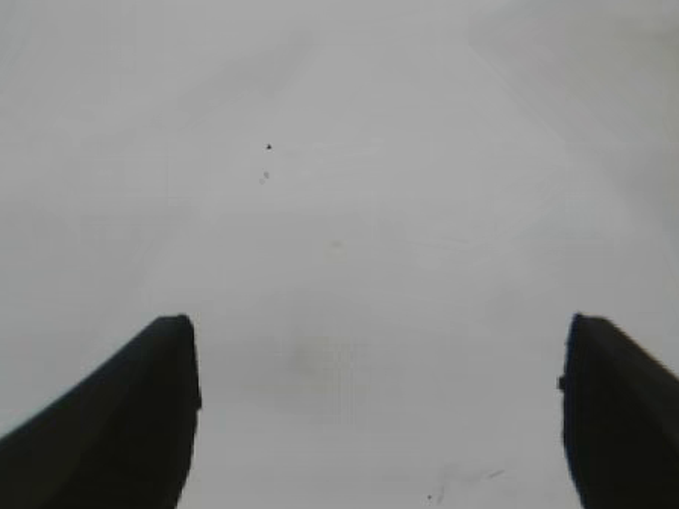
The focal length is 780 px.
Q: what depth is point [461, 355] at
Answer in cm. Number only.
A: 35.8
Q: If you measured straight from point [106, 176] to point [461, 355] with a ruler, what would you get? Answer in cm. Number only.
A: 21.9
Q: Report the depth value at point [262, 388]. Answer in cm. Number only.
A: 36.1
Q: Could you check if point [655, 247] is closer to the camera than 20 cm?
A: no
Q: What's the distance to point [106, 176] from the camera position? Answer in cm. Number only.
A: 43.9
